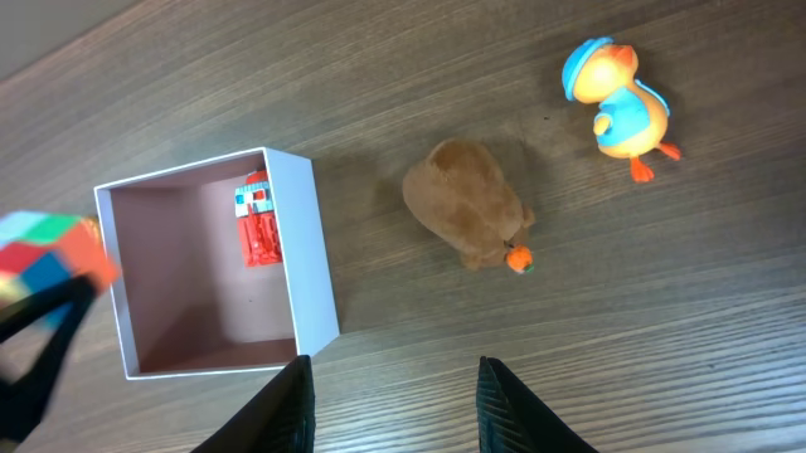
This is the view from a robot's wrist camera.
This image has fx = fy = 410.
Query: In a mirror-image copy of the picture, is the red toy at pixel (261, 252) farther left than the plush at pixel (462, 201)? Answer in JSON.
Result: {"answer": "no"}
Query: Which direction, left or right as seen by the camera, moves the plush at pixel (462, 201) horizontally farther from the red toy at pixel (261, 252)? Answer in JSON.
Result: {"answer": "right"}
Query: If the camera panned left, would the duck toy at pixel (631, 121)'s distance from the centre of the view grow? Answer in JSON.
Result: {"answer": "yes"}
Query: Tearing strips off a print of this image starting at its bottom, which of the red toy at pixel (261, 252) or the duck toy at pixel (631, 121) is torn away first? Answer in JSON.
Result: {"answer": "the red toy"}
